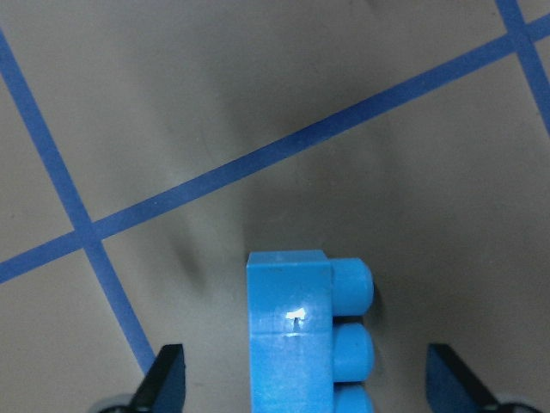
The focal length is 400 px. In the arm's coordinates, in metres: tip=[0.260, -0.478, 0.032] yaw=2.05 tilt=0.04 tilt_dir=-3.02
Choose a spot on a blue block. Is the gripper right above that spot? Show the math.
Blue block: pixel (302, 354)
Where the gripper would land: (307, 346)
Gap right in the picture ≈ -0.002 m
Gap up in the picture ≈ -0.004 m
Picture right, in the arm's axes = (cos(yaw), sin(yaw)) = (cos(2.05), sin(2.05)) = (-0.461, 0.887)
Picture up, in the arm's axes = (-sin(yaw), cos(yaw)) = (-0.887, -0.461)
Move = gap right × picture right + gap up × picture up = -0.002 × (-0.461, 0.887) + (-0.004) × (-0.887, -0.461) = (0.004, 0.000) m
New position = tip + move = (0.260, -0.478) + (0.004, 0.000) = (0.264, -0.478) m
Length of the move = √(0.004² + 0.000²) = 0.004 m
Lined up (within 0.02 m)? 0.004 < 0.02, so yes
